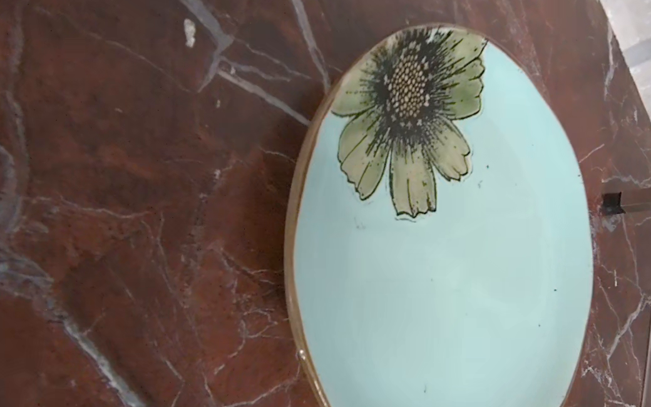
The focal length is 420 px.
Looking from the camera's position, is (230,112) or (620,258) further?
(620,258)

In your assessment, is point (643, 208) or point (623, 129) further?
point (623, 129)

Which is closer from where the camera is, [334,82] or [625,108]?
[334,82]

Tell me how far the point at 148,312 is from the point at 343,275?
0.067m

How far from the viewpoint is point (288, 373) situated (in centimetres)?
16.0

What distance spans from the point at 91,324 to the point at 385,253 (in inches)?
4.16

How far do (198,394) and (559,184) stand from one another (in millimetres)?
216

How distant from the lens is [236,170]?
0.159 metres

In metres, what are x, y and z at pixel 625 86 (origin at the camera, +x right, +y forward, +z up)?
(0.256, 0.334, 0.093)

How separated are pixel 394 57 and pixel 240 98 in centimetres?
6.4

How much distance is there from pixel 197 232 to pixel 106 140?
37 millimetres

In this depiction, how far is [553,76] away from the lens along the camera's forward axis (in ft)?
0.910

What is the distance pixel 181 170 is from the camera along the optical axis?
5.92 inches

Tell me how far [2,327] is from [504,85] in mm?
225

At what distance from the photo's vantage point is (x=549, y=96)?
0.895 ft

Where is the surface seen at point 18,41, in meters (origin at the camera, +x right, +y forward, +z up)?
(-0.084, 0.133, 0.042)

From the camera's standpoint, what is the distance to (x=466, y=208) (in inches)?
8.25

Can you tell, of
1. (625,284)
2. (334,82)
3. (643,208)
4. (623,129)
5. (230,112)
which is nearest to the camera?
(230,112)

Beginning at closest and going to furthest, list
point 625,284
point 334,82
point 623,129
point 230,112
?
point 230,112 < point 334,82 < point 625,284 < point 623,129

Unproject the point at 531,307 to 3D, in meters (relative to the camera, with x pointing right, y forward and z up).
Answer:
(0.119, 0.226, -0.056)

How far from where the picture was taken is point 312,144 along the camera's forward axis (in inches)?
5.77

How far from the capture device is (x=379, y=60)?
0.551 ft

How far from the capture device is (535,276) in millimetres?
230
